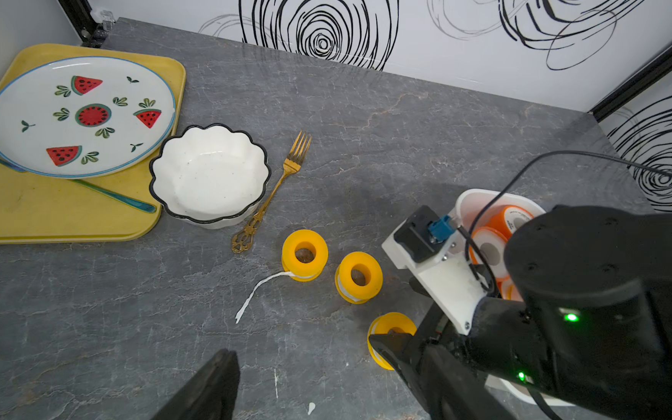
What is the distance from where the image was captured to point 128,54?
41.1cm

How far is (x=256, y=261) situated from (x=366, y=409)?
0.202 m

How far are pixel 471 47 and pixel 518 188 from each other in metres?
0.305

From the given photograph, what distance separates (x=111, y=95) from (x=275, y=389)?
0.443 metres

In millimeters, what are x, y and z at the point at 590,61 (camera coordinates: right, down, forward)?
(589, -323, 612)

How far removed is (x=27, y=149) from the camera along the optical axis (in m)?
0.309

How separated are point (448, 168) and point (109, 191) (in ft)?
1.718

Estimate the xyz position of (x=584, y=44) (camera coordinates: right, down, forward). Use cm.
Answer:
(54.4, -34.0, 58.0)

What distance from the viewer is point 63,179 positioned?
31.0 centimetres

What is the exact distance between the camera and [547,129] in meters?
0.617

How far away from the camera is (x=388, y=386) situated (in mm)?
298

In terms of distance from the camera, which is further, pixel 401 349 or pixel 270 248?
pixel 270 248

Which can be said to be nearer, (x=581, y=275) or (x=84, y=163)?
(x=581, y=275)

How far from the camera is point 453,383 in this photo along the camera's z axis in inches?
2.95

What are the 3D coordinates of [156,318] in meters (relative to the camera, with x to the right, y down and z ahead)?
(-0.197, 0.111, 0.274)

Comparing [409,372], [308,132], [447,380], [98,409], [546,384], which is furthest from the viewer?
[308,132]

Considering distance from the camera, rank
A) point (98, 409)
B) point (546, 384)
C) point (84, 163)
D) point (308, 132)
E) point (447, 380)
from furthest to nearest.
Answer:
point (308, 132)
point (84, 163)
point (98, 409)
point (546, 384)
point (447, 380)

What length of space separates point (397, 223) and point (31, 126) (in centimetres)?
51.2

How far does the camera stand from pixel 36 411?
222 millimetres

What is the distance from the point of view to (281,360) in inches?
11.15

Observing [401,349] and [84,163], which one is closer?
[401,349]

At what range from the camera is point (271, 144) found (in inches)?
16.29

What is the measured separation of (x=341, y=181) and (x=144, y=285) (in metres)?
0.287
